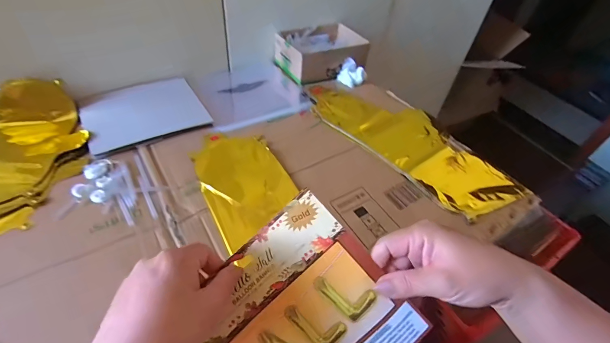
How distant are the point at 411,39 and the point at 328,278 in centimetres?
129.8

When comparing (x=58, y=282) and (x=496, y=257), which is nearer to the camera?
(x=496, y=257)

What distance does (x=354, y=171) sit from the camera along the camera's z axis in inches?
20.46

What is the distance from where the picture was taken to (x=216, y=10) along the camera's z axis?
702mm

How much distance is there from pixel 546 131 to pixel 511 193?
178.1 cm

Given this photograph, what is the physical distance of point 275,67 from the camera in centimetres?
76.6

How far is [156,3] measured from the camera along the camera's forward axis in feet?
2.190

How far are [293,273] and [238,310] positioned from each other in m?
0.059

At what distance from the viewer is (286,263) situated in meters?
0.290

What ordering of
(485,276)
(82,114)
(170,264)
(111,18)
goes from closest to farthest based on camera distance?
1. (170,264)
2. (485,276)
3. (82,114)
4. (111,18)

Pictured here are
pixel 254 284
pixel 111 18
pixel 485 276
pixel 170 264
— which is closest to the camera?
pixel 170 264

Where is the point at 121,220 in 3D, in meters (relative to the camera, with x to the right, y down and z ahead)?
(-0.246, 0.065, 0.424)

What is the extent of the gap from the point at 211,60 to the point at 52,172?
39.9 centimetres

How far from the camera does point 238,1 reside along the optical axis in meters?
0.682

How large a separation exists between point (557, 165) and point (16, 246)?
2.459 metres

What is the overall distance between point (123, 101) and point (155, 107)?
0.221 ft

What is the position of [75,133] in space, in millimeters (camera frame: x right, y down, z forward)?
(-374, -62, 515)

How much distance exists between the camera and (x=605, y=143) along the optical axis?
1.926 m

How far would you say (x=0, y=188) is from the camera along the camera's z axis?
43.4 cm

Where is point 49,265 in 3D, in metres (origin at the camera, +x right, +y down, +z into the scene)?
(-0.299, 0.110, 0.370)

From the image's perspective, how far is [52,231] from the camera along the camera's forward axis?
40.3cm

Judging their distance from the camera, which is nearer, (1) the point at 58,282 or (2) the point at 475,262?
(2) the point at 475,262
